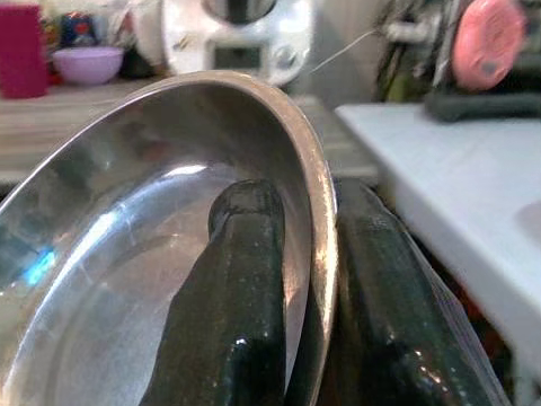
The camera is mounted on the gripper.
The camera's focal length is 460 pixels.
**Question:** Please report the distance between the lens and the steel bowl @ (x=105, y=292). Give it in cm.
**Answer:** It's 17 cm away.

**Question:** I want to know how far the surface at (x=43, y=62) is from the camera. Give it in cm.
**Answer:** It's roughly 78 cm from the lens.

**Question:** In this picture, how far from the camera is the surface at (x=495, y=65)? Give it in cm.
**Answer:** It's 72 cm away.

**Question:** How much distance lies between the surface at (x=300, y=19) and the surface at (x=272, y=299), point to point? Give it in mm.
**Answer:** ~835 mm

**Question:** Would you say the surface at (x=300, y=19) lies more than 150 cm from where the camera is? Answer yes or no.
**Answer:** no

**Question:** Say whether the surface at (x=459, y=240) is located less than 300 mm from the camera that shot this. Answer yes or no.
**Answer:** no

